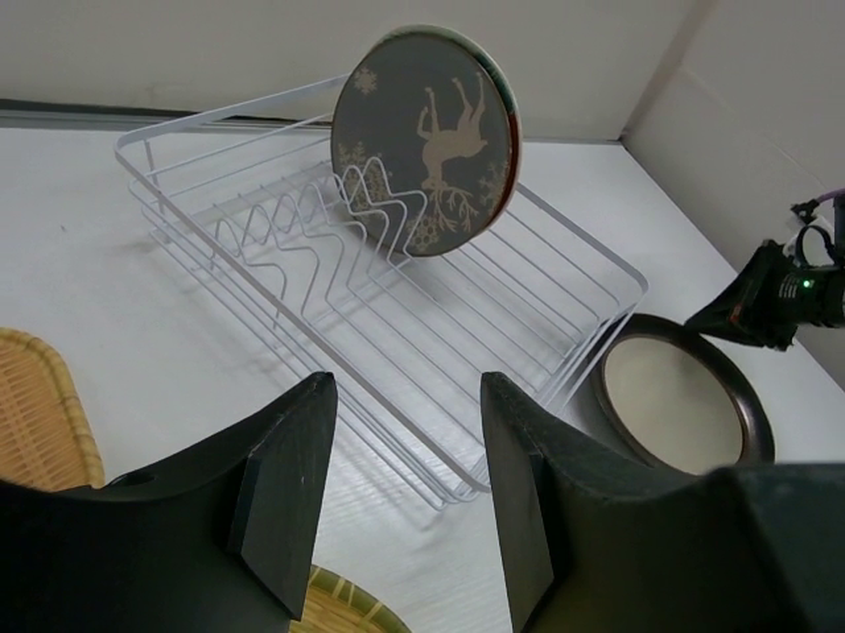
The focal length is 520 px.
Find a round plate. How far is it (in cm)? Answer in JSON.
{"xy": [420, 106], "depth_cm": 49.8}
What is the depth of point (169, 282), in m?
0.473
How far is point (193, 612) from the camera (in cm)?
6.6
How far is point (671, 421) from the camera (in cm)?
54.4
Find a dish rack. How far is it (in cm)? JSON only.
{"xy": [247, 205], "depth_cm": 56.7}
